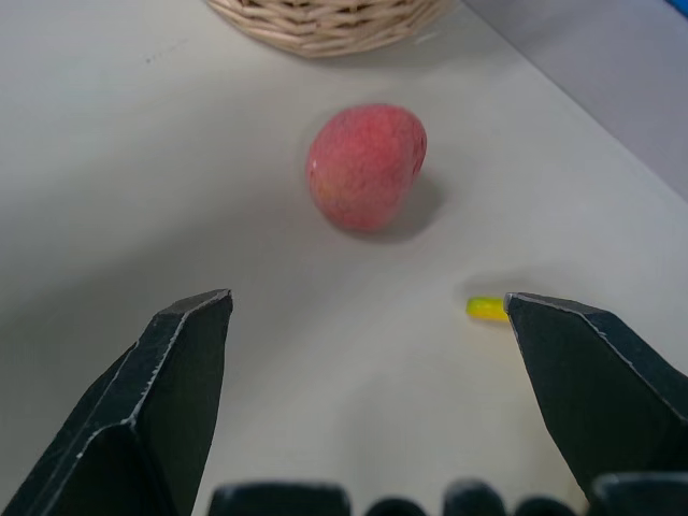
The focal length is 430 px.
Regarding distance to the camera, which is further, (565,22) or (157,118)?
(565,22)

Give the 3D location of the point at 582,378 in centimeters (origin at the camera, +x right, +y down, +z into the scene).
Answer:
(4.3, 2.1, 7.4)

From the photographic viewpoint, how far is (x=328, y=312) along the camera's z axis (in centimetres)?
20.8

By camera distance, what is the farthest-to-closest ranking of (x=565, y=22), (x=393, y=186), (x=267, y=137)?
(x=565, y=22)
(x=267, y=137)
(x=393, y=186)

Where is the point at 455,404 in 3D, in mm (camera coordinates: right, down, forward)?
(55, 69, 198)

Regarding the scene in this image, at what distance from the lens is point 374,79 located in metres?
0.28

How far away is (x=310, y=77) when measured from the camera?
10.52 inches

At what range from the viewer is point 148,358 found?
0.212 ft

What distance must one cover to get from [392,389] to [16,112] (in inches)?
9.73

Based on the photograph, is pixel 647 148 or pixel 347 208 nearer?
pixel 347 208

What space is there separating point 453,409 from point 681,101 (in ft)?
0.98

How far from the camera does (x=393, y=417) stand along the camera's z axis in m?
0.19

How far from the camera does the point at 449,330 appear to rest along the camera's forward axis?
21.4 cm

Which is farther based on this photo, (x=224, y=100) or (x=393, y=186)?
(x=224, y=100)

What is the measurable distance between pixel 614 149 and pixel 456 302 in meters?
0.17

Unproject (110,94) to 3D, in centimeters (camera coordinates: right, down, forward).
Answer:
(-13.1, -9.5, 24.1)

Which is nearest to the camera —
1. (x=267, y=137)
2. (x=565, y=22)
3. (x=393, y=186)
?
(x=393, y=186)

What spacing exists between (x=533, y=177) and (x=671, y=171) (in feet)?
0.35

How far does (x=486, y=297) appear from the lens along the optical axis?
0.21 metres

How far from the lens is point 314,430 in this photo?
0.18m

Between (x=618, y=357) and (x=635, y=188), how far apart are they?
264 mm

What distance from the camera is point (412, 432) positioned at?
0.19m

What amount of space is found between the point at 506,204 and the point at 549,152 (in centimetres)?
5.9
